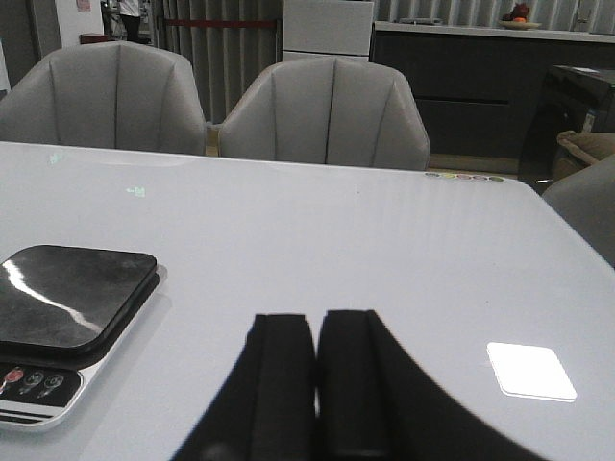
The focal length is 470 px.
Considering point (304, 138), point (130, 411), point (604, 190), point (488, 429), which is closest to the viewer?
point (488, 429)

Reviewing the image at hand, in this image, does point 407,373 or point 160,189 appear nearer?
point 407,373

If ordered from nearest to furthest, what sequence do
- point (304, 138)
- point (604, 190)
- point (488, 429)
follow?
point (488, 429) < point (604, 190) < point (304, 138)

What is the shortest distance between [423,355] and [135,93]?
997mm

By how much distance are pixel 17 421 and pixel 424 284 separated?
1.234 feet

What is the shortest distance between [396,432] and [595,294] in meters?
0.525

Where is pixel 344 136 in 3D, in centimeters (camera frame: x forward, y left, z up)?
(113.5, -9.5, 19.8)

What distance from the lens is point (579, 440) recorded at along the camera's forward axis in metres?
0.329

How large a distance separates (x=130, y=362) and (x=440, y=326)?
27.3cm

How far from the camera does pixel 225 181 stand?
0.771m

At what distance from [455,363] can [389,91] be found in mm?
805

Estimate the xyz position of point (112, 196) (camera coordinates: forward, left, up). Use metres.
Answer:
(0.690, 0.279, 0.033)

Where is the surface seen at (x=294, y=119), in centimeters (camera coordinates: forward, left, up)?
(114.0, 2.5, 24.0)

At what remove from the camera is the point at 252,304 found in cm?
45.6

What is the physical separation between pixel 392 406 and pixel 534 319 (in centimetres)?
43.8

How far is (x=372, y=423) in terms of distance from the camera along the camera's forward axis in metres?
0.079

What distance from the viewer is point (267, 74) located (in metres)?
1.133

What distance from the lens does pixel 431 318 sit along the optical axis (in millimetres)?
451

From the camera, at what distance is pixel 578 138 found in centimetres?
152.6

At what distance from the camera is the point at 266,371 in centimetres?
8.9

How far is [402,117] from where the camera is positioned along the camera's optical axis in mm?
1041

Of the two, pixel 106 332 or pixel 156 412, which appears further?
pixel 106 332

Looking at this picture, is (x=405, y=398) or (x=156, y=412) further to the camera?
(x=156, y=412)
